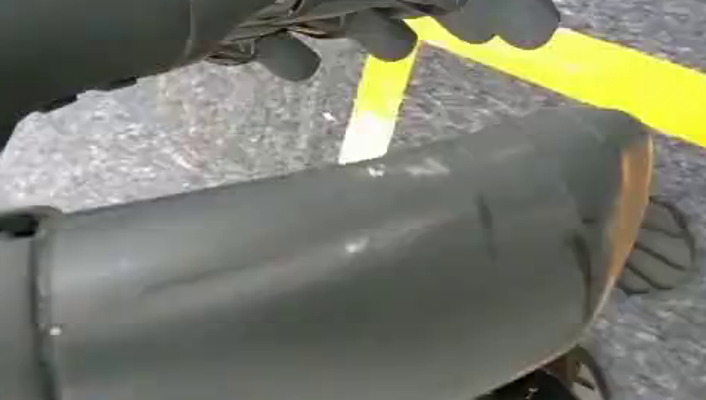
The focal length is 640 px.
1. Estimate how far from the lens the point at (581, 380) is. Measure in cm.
Roughly 58.3 cm.
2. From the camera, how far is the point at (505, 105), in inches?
About 23.3 in.
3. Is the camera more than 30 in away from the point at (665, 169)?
no
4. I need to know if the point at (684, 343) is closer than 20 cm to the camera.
no
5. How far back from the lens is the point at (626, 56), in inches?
Approximately 20.4 in.
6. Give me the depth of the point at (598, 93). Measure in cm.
Depth: 54.0 cm.
